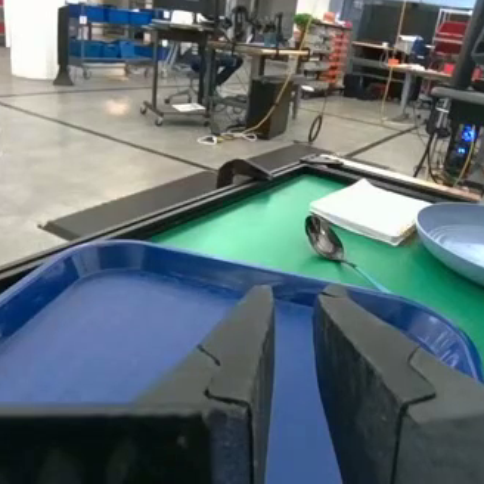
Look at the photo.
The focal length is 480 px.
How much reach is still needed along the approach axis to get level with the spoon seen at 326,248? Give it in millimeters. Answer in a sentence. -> The approach depth from the fingertips to the spoon seen at 326,248 is about 388 millimeters.
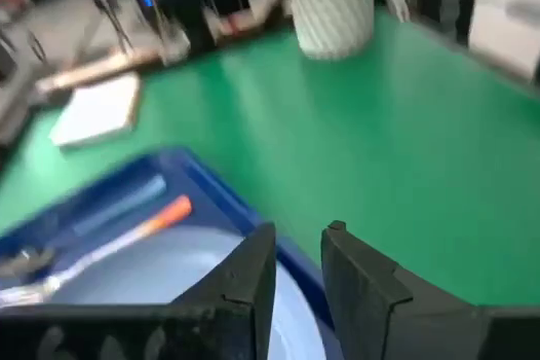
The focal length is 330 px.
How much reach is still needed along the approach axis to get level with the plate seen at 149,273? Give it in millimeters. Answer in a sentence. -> The approach depth from the fingertips to the plate seen at 149,273 is about 150 millimeters.
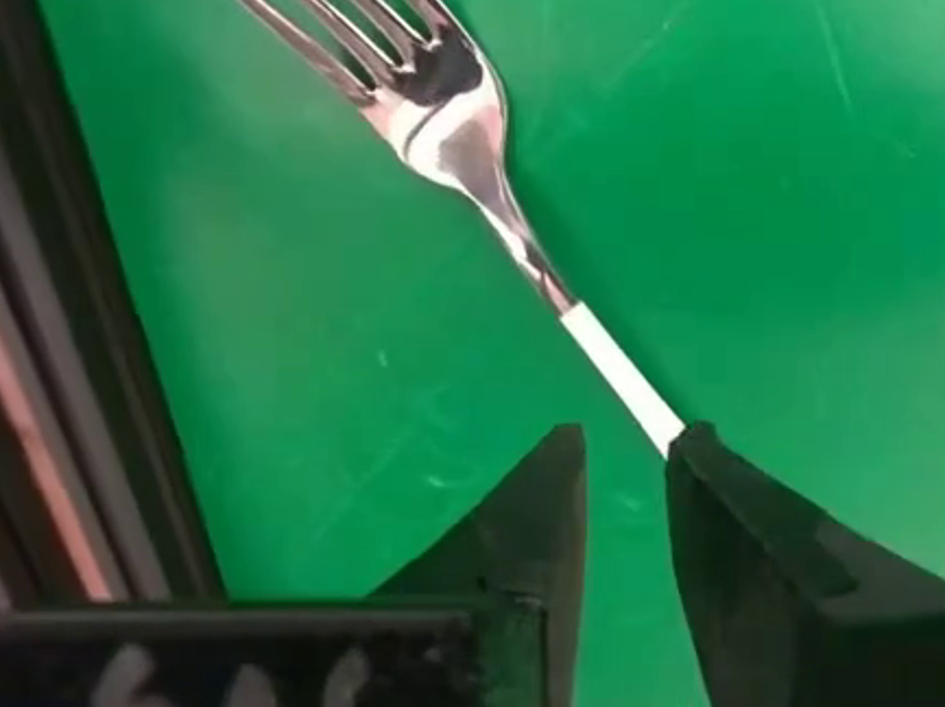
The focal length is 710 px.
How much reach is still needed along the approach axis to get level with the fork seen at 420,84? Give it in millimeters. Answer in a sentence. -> The approach depth from the fingertips to the fork seen at 420,84 is about 22 millimeters.
